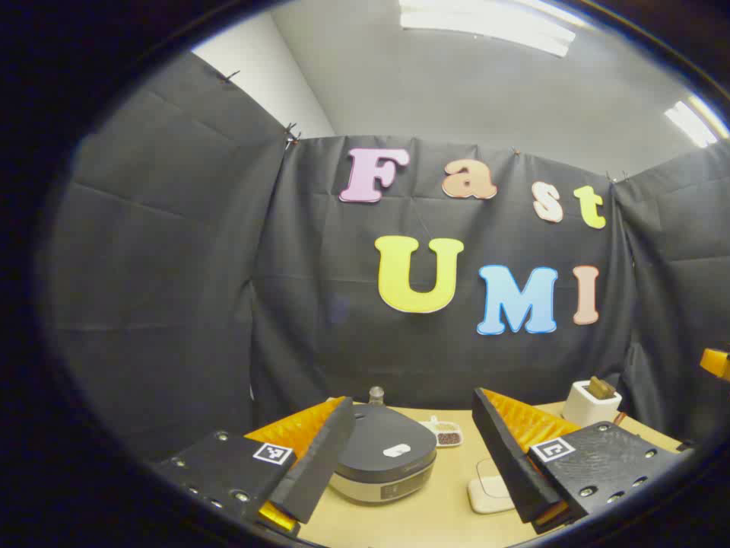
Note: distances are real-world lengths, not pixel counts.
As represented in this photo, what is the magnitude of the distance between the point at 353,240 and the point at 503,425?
98.8 centimetres

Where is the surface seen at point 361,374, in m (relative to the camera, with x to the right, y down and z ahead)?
(-0.030, 0.484, 0.963)

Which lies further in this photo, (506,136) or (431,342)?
(506,136)

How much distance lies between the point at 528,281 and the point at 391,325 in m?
0.632

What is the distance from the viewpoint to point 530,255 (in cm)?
88.6

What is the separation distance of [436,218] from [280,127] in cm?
108.4

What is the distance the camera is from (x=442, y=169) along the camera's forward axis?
3.350 feet

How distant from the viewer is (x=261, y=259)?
1061 millimetres

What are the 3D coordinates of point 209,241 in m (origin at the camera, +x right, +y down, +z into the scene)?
(-0.636, -0.146, 0.825)

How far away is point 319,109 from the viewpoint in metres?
2.138

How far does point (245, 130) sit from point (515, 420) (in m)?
1.374

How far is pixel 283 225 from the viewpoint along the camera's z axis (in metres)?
1.067

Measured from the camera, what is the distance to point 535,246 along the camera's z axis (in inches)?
34.83

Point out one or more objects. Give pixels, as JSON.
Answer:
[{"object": "white button", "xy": [396, 450]}]

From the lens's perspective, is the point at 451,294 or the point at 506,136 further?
the point at 506,136

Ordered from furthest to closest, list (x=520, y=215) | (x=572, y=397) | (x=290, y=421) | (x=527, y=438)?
(x=520, y=215) → (x=572, y=397) → (x=290, y=421) → (x=527, y=438)

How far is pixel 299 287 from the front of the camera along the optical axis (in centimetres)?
102.4

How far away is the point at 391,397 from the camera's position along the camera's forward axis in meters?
0.929
